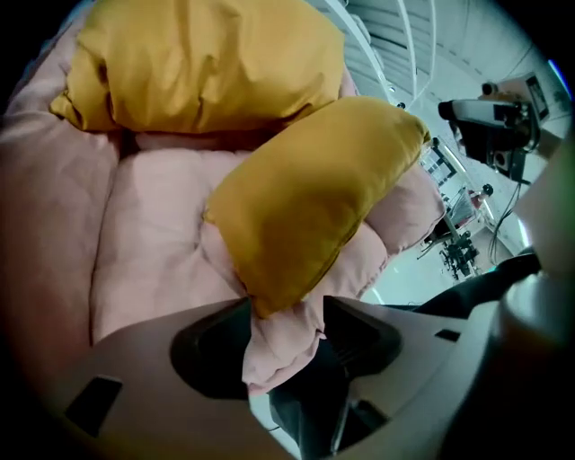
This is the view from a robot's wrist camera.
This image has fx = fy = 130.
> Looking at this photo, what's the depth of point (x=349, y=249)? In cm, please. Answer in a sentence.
The camera is separated from point (x=349, y=249) by 18.7 centimetres.
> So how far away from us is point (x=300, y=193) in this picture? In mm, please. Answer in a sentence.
Point (x=300, y=193) is at a depth of 111 millimetres.
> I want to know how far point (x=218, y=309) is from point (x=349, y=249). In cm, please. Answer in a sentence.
The real-world distance between point (x=218, y=309) and point (x=349, y=249) is approximately 17.9 centimetres.
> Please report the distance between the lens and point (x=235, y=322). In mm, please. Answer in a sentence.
The distance from the camera to point (x=235, y=322) is 67 millimetres.
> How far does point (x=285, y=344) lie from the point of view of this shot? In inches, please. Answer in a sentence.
Measured from the camera, point (x=285, y=344) is 4.6 inches away.
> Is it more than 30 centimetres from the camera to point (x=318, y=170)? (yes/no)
no
